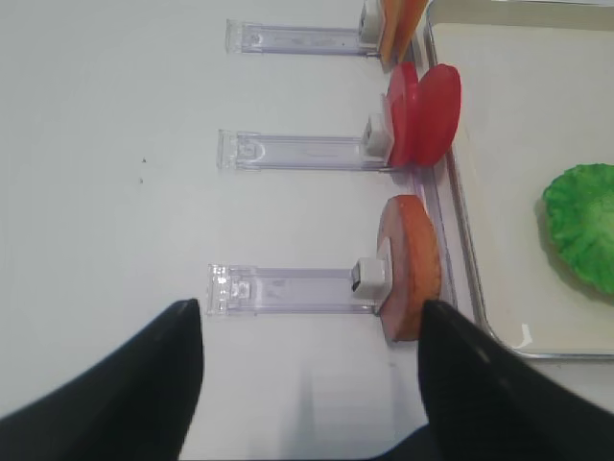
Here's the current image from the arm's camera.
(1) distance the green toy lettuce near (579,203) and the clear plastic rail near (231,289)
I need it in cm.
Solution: 28.5 cm
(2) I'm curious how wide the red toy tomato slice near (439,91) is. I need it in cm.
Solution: 3.2 cm
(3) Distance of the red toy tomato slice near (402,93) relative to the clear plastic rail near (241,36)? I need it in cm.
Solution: 20.1 cm
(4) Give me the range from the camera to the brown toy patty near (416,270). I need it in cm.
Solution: 26.8 cm
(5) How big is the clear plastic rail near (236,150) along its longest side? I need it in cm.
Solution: 14.1 cm
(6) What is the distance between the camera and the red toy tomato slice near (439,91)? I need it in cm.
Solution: 35.6 cm
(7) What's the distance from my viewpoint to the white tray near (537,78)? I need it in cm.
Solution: 46.7 cm
